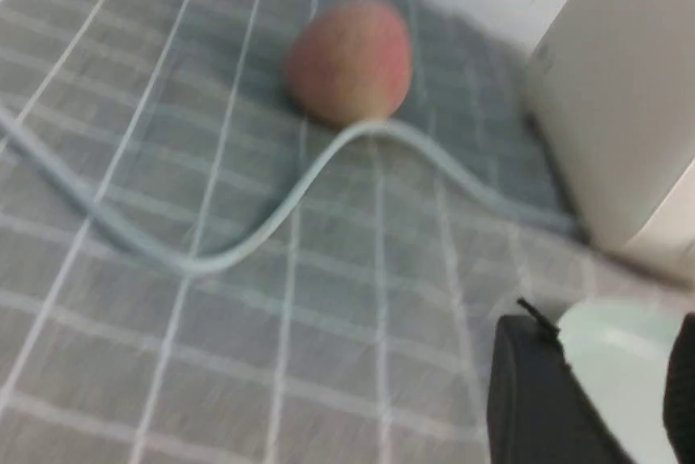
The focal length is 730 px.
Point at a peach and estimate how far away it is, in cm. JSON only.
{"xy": [349, 62], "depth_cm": 43.3}
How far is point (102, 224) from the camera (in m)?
0.310
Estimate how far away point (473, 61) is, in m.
0.658
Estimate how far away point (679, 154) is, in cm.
42.9
